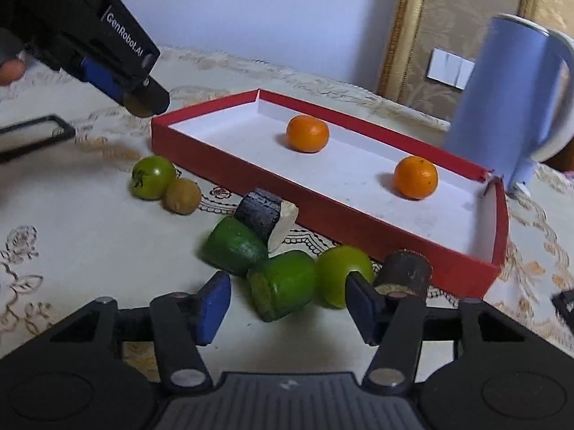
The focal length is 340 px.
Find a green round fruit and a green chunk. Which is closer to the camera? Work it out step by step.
Green round fruit: pixel (340, 260), depth ~ 18.4 cm
Green chunk: pixel (282, 283), depth ~ 16.2 cm
Depths: 16.2 < 18.4
Closer: green chunk
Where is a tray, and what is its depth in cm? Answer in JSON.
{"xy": [230, 140], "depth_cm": 35.9}
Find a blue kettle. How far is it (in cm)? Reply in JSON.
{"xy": [511, 120], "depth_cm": 35.7}
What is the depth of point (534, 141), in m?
0.349
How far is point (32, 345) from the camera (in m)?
0.054
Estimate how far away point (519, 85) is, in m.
0.338
